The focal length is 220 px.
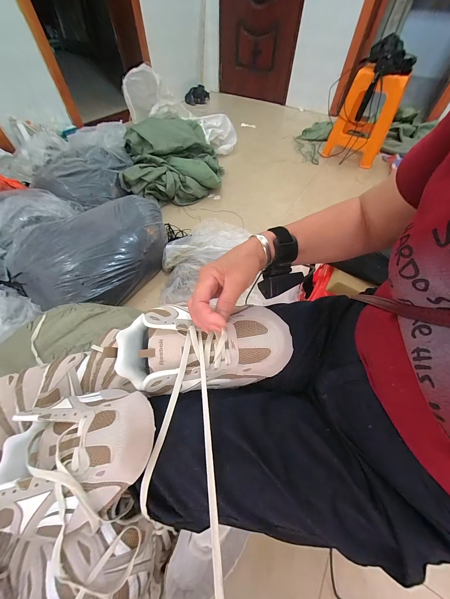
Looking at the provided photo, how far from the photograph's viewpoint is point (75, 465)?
25.9 centimetres

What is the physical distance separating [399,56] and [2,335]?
2.33 m

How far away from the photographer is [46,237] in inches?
31.02

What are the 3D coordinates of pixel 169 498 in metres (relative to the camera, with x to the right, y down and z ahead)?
(-0.062, 0.221, 0.249)

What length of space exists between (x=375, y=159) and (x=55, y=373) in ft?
6.85

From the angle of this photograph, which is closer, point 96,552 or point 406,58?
point 96,552

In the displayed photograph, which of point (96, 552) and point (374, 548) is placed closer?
point (374, 548)

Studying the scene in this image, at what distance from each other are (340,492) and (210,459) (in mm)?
140

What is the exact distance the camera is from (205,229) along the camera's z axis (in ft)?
3.32

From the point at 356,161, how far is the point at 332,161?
156 millimetres

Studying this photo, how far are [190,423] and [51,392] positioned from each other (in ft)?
0.86

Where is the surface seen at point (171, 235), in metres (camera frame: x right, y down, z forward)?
(-0.248, -0.301, 1.007)

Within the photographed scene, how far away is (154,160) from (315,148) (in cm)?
129.6

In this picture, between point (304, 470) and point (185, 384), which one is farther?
point (185, 384)

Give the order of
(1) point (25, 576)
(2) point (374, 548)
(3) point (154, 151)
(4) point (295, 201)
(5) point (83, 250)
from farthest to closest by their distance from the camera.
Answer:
(4) point (295, 201)
(3) point (154, 151)
(5) point (83, 250)
(1) point (25, 576)
(2) point (374, 548)

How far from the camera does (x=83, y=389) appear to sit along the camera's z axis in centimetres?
38.8

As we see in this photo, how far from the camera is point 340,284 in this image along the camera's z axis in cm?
56.3

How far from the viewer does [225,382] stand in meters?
0.32

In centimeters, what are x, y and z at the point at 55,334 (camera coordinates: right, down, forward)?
(-40.1, 8.1, 52.5)

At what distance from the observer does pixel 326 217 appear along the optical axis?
0.30 m

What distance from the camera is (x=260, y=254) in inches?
11.37

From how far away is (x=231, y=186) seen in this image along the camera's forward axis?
1.30 m

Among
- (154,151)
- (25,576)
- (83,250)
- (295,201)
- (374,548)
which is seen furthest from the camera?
(295,201)
